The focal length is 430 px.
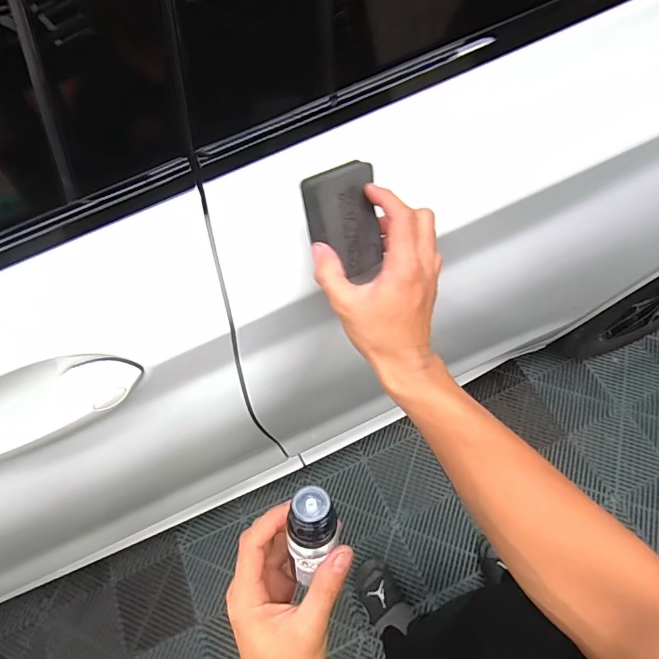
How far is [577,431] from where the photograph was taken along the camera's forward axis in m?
1.288

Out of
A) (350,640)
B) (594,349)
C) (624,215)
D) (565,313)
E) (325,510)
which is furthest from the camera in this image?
(594,349)

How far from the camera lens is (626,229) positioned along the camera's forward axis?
78.0cm

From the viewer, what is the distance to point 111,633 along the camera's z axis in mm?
1128

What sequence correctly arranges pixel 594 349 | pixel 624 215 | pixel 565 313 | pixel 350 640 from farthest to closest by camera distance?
pixel 594 349 → pixel 350 640 → pixel 565 313 → pixel 624 215

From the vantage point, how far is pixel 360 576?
1136 millimetres

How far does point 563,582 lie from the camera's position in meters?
0.272

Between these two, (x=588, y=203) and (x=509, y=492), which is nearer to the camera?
(x=509, y=492)

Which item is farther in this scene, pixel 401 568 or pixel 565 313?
pixel 401 568

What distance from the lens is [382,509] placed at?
4.051 feet

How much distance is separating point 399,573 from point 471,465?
1.026 meters

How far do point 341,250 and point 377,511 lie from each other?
107.8cm

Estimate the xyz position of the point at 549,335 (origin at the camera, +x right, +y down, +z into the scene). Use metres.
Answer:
(0.481, 0.013, 0.937)

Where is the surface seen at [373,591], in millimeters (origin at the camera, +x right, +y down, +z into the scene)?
(113, 669, 1093)

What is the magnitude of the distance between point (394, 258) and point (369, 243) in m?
0.053

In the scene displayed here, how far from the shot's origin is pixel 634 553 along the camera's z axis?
26.8cm

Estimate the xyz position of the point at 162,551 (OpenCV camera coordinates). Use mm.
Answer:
(-473, 628, 1212)

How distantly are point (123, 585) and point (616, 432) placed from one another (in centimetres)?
148.0

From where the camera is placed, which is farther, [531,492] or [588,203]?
[588,203]

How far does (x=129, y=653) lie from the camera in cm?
111.2

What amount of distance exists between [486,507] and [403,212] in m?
0.215

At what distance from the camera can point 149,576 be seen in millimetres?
1188

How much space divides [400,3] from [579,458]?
2203 mm
